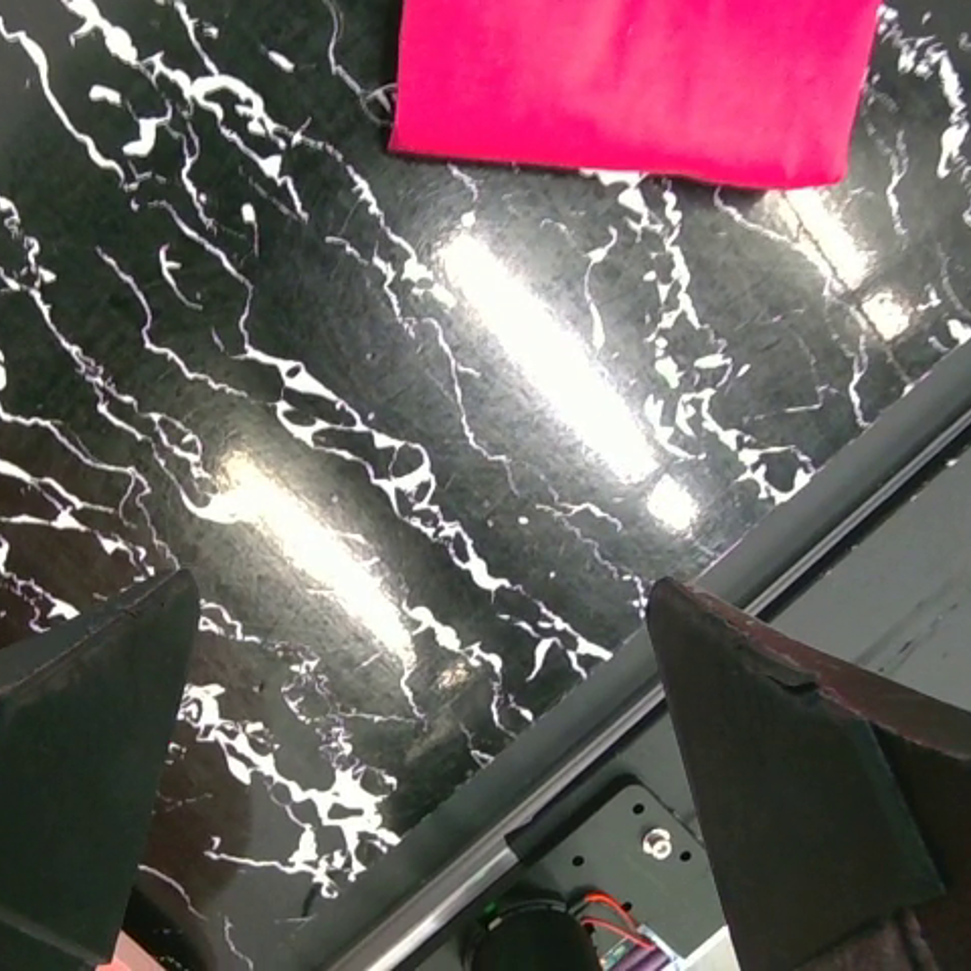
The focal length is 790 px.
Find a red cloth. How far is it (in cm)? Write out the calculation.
Position in the image: (735, 92)
Endpoints: (397, 94), (858, 94)
Span in the image = 858 - 397 = 461 px
True span ~ 17.7 cm
Distance from the camera = focal length * true span / span in the image = 790 * 17.7 / 461 = 30.3 cm
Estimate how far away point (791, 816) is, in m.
0.094
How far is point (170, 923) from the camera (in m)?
0.382
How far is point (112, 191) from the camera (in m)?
0.310
